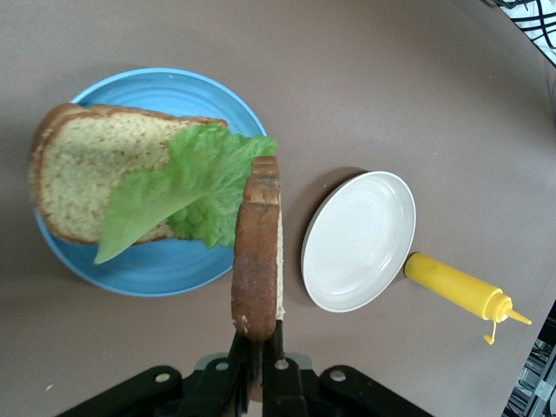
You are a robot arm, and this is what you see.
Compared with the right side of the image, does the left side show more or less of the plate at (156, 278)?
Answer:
more
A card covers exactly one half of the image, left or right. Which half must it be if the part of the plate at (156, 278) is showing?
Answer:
right
